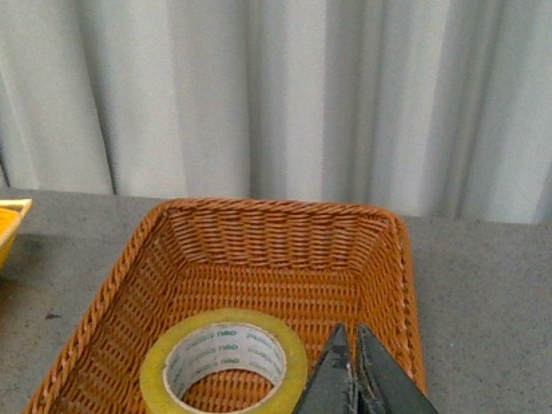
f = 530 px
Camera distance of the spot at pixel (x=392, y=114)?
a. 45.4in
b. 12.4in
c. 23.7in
c
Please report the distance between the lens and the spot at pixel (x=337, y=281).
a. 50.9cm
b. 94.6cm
a
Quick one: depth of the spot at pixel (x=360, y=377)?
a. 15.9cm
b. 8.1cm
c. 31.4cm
b
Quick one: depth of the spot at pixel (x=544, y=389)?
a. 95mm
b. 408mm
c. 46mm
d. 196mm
b
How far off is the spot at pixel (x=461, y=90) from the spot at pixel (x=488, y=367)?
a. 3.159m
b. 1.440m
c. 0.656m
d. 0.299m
d
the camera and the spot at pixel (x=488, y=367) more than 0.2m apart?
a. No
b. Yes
b
